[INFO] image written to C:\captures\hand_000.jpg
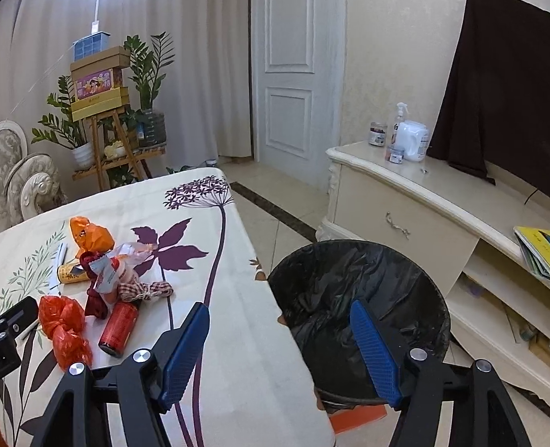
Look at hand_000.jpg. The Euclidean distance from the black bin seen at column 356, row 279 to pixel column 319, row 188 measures 149cm.
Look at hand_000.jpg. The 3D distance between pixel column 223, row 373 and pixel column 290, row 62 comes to 189cm.
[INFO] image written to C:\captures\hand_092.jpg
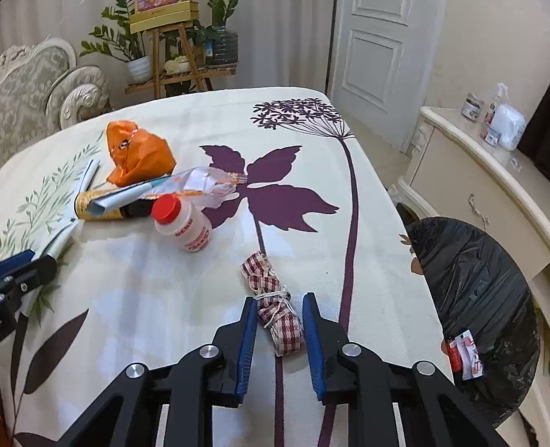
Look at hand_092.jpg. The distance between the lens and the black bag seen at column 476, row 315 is 24cm.
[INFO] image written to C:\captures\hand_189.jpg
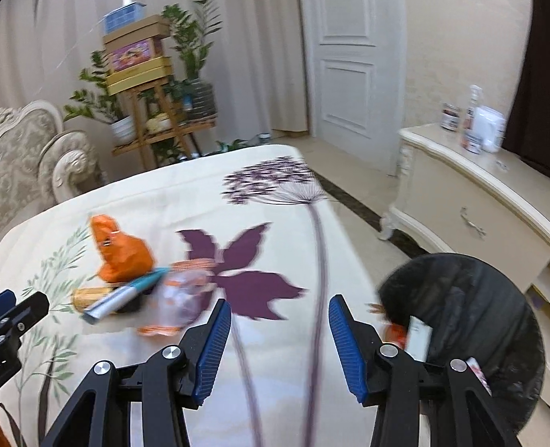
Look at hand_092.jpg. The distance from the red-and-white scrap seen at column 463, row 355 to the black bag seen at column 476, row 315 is 6cm.
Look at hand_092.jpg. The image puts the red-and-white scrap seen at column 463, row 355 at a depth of 22cm.
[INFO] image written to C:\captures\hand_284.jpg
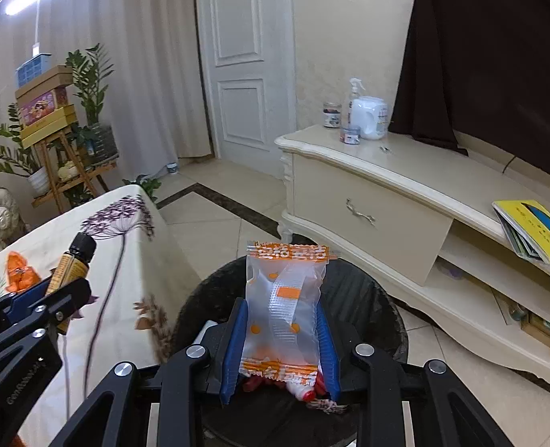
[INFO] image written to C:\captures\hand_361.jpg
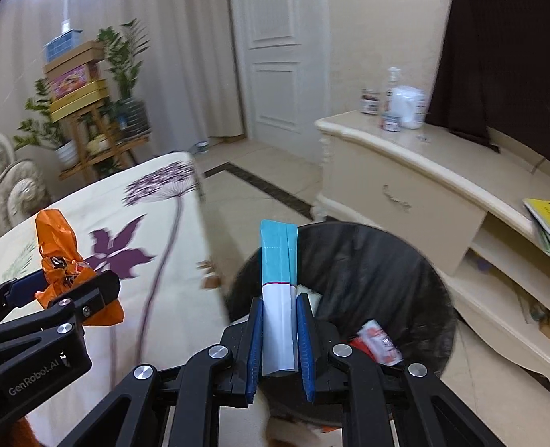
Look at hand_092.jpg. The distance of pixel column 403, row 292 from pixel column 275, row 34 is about 199cm.
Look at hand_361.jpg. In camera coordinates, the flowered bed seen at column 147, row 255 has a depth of 22cm.
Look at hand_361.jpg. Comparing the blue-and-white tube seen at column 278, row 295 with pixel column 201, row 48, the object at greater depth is pixel column 201, row 48.
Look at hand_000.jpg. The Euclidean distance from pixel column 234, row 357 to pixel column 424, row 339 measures 28cm.
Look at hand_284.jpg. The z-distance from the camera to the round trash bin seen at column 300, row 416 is 22cm.
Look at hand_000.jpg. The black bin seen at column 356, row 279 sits 39cm from the camera.
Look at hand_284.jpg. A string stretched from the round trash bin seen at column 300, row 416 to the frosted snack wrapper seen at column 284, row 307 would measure 23cm.
